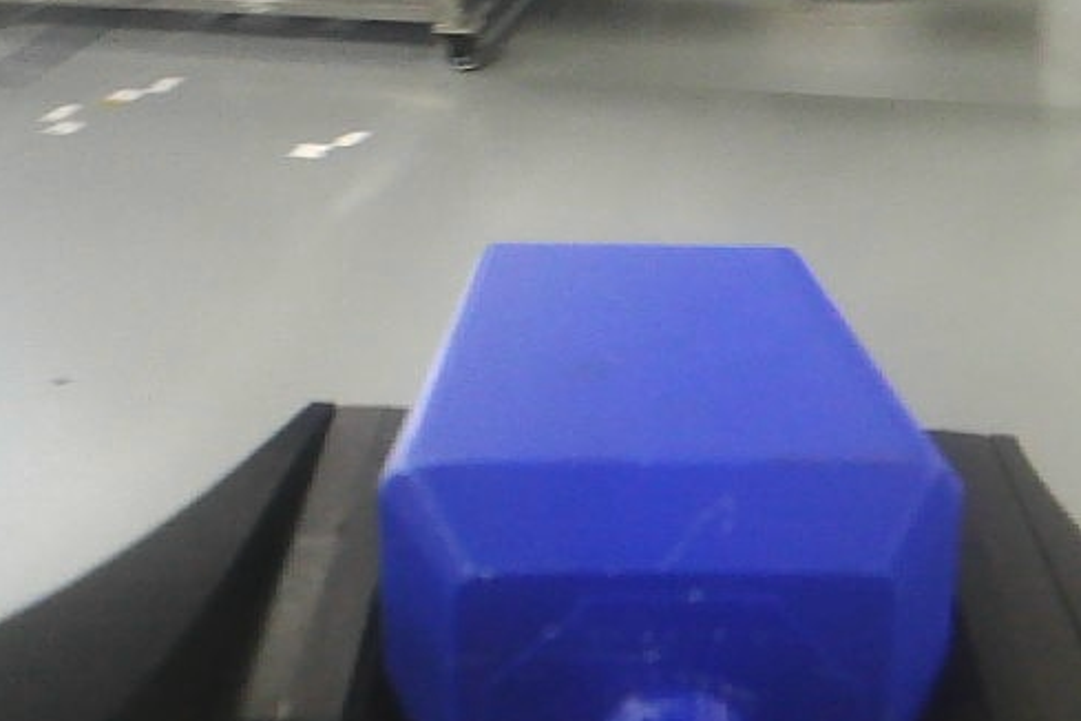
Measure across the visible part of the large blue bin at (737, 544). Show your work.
Actual span ≈ 4.7 cm
Edge pixels: (382, 540), (955, 548)
Apparent span = √((955 − 382)² + (548 − 540)²) = 573 px
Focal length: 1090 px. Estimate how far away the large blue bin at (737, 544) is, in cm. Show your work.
Depth = focal length × actual span / apparent span = 1090 × 4.7 / 573 = 8.9 cm
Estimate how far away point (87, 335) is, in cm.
175.9
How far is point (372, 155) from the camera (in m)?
2.135
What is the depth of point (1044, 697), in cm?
8.3
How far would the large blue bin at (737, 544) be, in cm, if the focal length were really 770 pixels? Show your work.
Depth = focal length × actual span / apparent span = 770 × 4.7 / 573 = 6.3 cm
